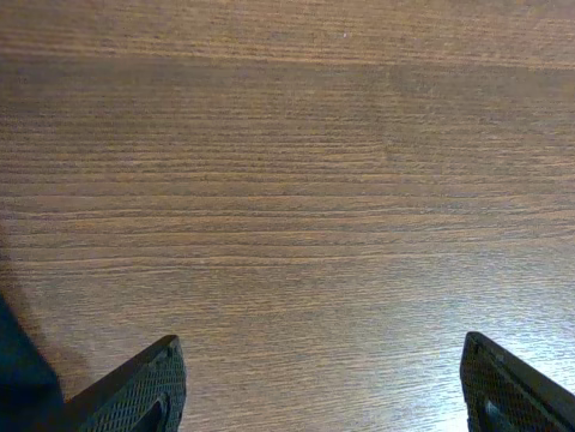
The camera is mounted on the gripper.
i need the depth for the spot at (319, 237)
In inches, please. No need to be exact.
about 8 inches
i need the depth for the spot at (561, 73)
In inches, please. No need to be exact.
about 8 inches
i need the depth for the spot at (23, 409)
In inches, please. No need to be exact.
about 7 inches
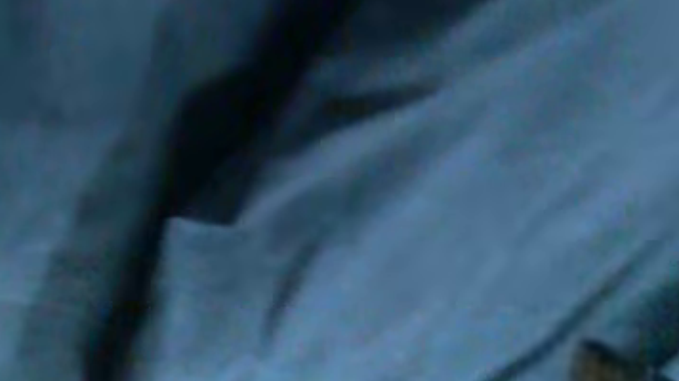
i need the depth for the spot at (390, 275)
In inches, please. No need to be exact.
about 7 inches
i need the depth for the spot at (388, 46)
In inches, please. No need to be exact.
about 6 inches
i need the depth for the spot at (411, 25)
In inches, please. No need to be exact.
about 6 inches
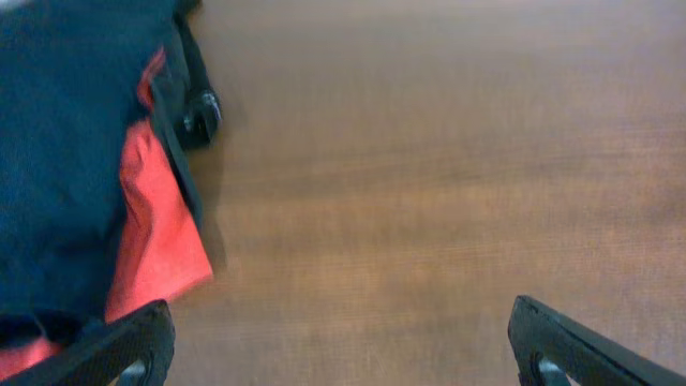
i need the depth for the spot at (129, 327)
In inches, please. No need to be exact.
about 3 inches
i need the depth for the spot at (107, 157)
In inches, please. No need to be exact.
about 10 inches
i need the depth for the spot at (295, 124)
In inches, please. No need to be exact.
about 12 inches
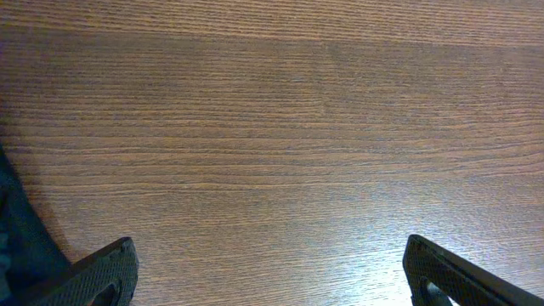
i need the depth for the spot at (407, 68)
In inches, please. No need to be exact.
about 8 inches
i need the depth for the spot at (325, 137)
In inches, please. No need to be exact.
about 8 inches
i need the depth for the spot at (257, 56)
In inches, please. No need to be exact.
about 8 inches
